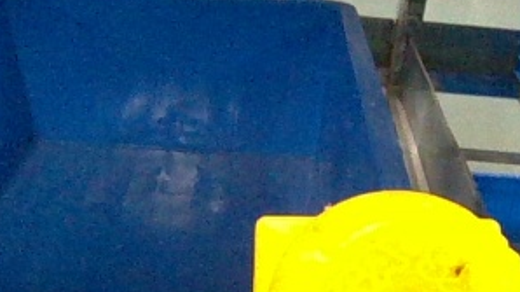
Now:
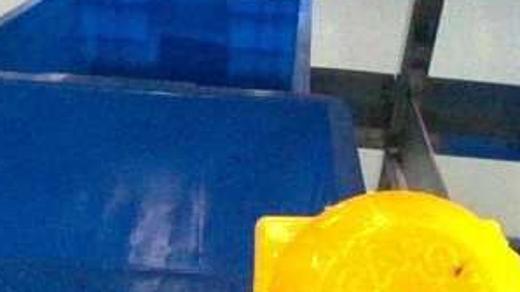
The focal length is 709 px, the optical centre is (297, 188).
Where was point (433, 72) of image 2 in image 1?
[427, 17]
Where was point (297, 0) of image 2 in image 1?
out of view
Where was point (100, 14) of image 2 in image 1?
out of view
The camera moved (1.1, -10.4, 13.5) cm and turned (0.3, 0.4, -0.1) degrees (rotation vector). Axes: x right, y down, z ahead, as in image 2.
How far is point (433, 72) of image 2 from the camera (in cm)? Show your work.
In image 1: (427, 17)
Lens distortion: small
Without the rotation = (427, 17) rotated by (-0.3, -0.4, 0.1) degrees = (422, 21)
Disparity in y = 21 - 72 = -51 px
Pixels from centre = 21 - 188 = -167 px
Depth = (focal length * move down - pixels from centre * move ahead) / disparity = (709 * (-10.4) - (-167) * 13.5) / (-51) = (-7373.6 - (-2254.5)) / (-51) = -5119.1 / (-51) = 100.4 cm
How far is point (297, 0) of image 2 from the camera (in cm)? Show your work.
In image 1: out of view, so can't triangulate
Depth by eye: about 94.3 cm
